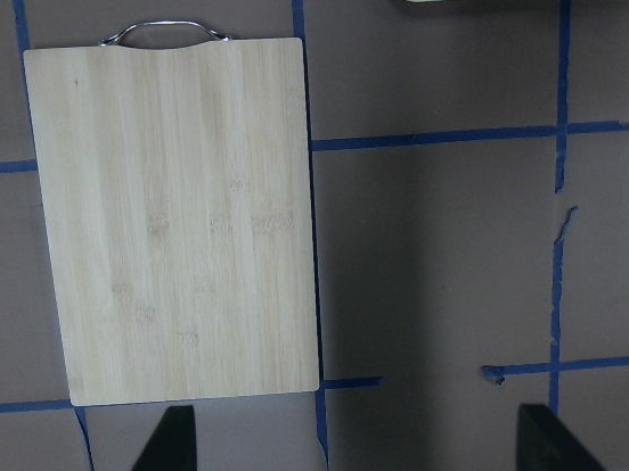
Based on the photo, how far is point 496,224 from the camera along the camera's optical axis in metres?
0.504

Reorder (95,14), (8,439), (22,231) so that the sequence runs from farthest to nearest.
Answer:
(8,439) → (22,231) → (95,14)

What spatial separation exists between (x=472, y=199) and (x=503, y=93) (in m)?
0.100

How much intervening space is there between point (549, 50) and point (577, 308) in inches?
9.81

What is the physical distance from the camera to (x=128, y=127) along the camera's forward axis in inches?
18.46

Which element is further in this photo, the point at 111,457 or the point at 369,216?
the point at 111,457

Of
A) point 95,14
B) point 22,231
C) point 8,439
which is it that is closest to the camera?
point 95,14

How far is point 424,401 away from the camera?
21.24 inches

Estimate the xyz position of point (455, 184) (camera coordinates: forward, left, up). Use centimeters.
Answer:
(49.6, -13.2, 4.8)

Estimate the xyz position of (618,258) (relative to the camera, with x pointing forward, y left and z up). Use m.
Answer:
(0.515, -0.295, -0.023)

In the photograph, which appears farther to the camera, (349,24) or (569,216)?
(569,216)

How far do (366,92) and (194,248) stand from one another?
0.214 meters

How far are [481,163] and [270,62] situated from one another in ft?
0.703

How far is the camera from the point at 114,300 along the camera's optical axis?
49.8 centimetres

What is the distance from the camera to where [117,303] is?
19.63 inches

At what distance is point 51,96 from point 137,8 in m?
0.107

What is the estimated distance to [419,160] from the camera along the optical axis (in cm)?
49.1

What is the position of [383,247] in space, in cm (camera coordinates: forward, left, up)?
(50.6, -6.6, -1.1)

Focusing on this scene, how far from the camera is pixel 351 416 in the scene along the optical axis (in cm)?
54.0

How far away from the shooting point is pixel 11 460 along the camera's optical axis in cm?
53.2

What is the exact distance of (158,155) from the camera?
0.474 m

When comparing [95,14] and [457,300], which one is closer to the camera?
[95,14]

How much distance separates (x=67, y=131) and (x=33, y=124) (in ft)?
0.098
